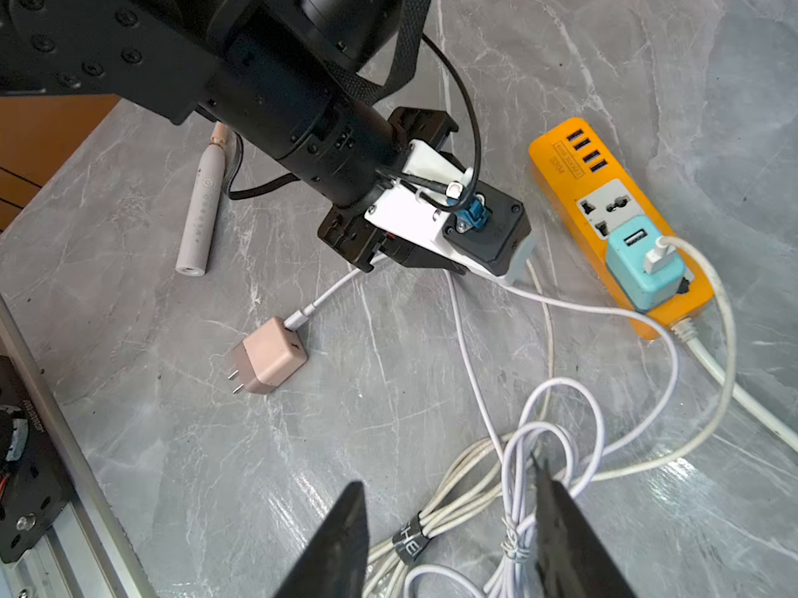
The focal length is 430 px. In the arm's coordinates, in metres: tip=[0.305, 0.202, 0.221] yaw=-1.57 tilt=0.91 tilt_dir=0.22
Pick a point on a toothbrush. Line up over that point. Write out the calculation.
Toothbrush: at (197, 211)
Where the gripper would land: (541, 479)
Gap right in the image ≈ -0.318 m
Gap up in the image ≈ 0.220 m
Image right, in the arm's axes = (cos(yaw), sin(yaw)) = (cos(-1.57), sin(-1.57)) = (0.001, -1.000)
Image up, in the arm's axes = (-sin(yaw), cos(yaw)) = (1.000, 0.001)
Move = gap right × image right + gap up × image up = -0.318 × (0.001, -1.000) + 0.220 × (1.000, 0.001) = (0.220, 0.318) m
Goal = tip + move = (0.305, 0.202) + (0.220, 0.318) = (0.525, 0.520) m
Distance to move = √(0.220² + 0.318²) = 0.387 m
Lined up before moving (within 0.02 m)? 0.387 ≥ 0.02, so no
